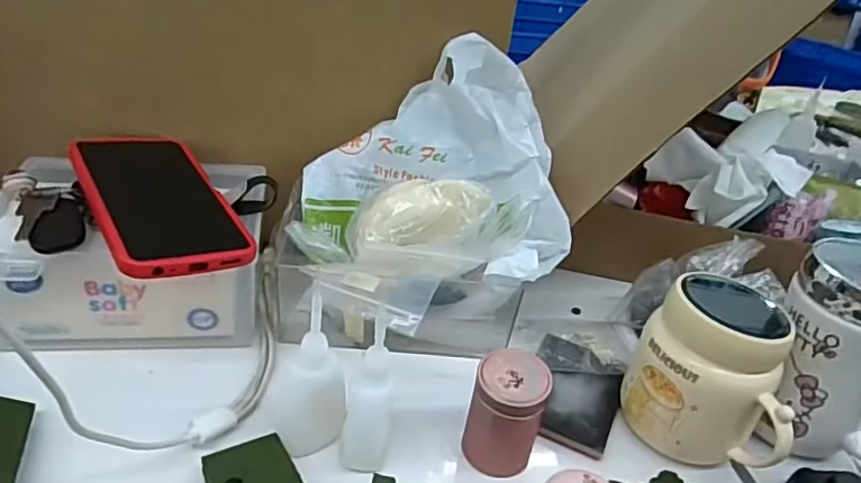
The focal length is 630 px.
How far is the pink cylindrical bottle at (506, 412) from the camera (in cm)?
39.3
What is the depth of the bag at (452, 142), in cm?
47.8
